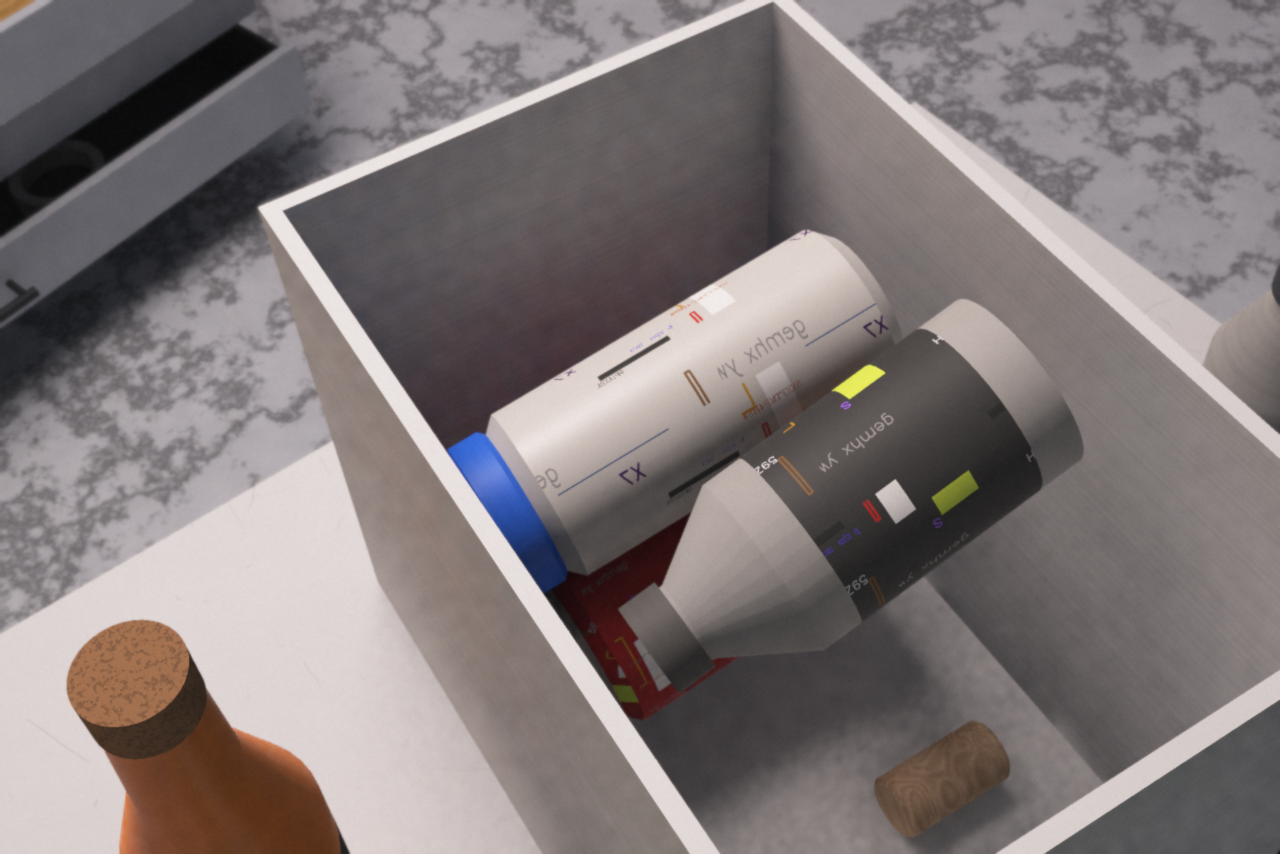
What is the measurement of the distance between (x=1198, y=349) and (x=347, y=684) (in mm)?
414

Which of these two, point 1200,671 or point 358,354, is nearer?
point 358,354

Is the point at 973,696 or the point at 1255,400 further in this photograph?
the point at 973,696

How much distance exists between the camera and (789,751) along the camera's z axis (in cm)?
62.1

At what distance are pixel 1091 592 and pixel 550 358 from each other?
224mm

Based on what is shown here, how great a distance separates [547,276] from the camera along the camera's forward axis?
0.597 m

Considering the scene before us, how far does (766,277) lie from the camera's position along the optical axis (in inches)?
20.51

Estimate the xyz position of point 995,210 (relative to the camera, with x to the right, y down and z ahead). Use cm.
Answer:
(11.1, -6.8, 49.8)

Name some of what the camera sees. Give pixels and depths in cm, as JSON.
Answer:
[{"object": "bottle", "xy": [859, 497], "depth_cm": 43.7}, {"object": "jar", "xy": [673, 406], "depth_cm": 50.4}]

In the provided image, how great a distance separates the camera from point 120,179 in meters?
1.580

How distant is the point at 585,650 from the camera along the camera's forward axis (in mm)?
537

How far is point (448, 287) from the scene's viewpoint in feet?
1.878

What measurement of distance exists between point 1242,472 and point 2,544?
4.420ft

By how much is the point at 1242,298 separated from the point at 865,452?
135.5 cm

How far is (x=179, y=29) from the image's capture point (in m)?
1.616

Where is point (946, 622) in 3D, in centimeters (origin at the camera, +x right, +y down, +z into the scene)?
(12.5, 8.0, 65.3)

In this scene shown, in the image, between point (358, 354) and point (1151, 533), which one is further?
point (1151, 533)

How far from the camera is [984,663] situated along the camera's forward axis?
64.1 cm
